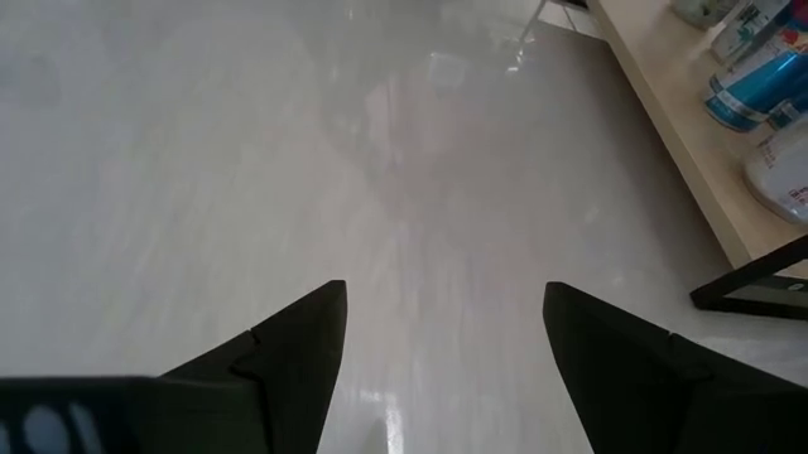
How far does the arm still need to advance before the fingertips are even with the can located at (x=750, y=87)?
About 230 mm.
Q: in the gripper frame, how should the end effector translate to align with the can located at (x=750, y=87)?
Right: 249 mm and up: 49 mm.
